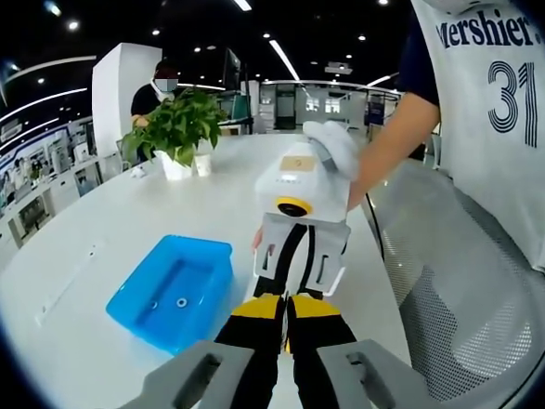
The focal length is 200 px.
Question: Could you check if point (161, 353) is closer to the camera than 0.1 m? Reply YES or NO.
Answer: NO

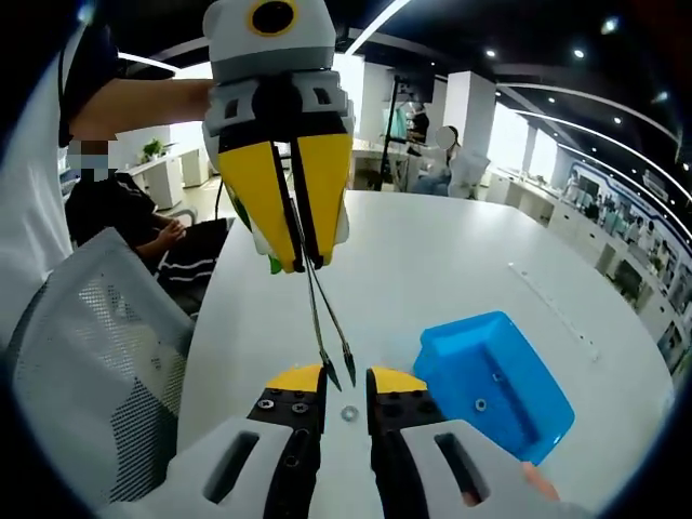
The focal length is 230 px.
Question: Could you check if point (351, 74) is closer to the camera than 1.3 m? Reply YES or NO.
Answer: NO

